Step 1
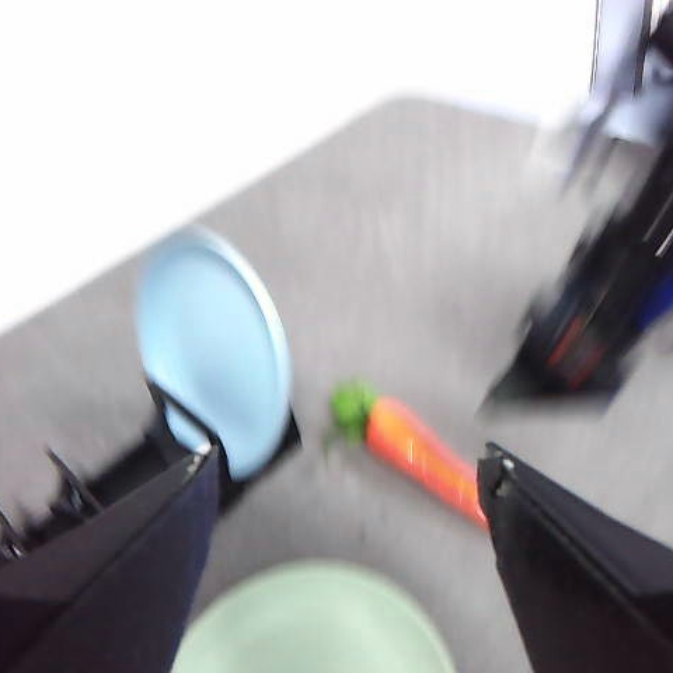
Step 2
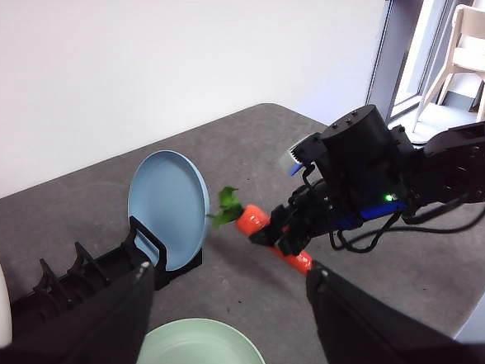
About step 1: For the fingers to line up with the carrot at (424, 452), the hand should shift 61 mm right.
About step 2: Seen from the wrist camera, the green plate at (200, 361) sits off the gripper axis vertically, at 321 mm down.
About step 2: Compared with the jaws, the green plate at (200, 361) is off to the left.
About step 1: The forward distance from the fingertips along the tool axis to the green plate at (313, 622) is 246 mm.
